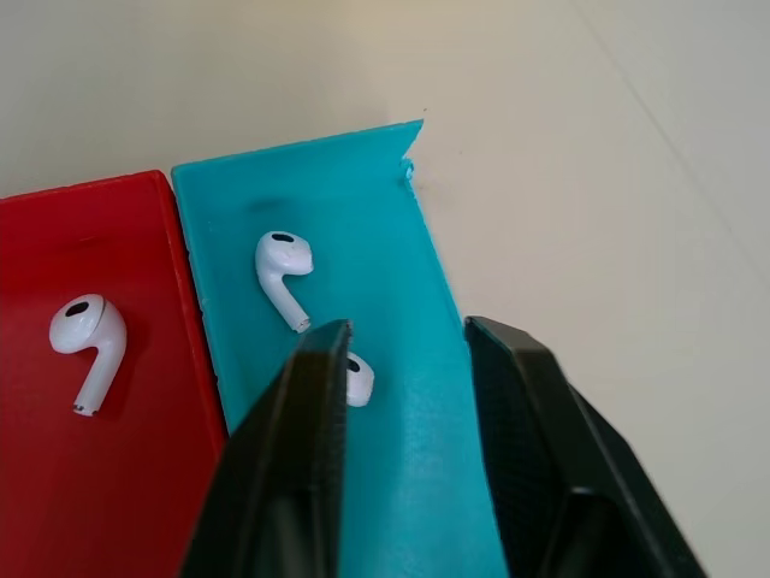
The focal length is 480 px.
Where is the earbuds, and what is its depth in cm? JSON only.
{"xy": [87, 335], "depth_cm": 14.2}
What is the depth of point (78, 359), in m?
0.15
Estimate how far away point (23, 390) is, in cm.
15.0
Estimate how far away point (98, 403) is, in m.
0.14
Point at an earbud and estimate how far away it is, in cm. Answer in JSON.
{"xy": [357, 377], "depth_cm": 15.5}
